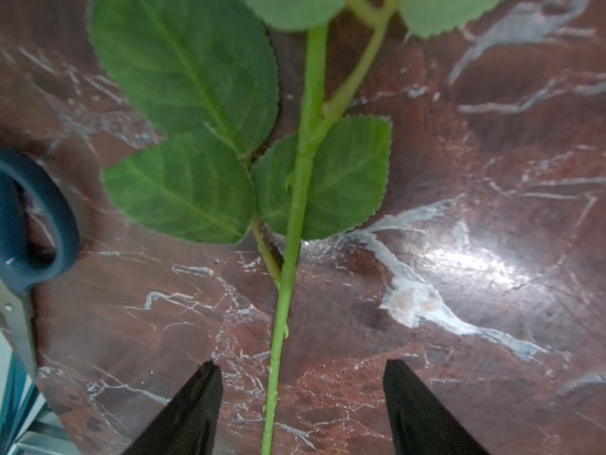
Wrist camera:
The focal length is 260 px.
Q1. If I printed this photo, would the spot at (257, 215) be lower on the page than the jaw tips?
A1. no

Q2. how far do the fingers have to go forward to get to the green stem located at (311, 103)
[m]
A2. 0.009

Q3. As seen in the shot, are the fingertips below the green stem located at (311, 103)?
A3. yes

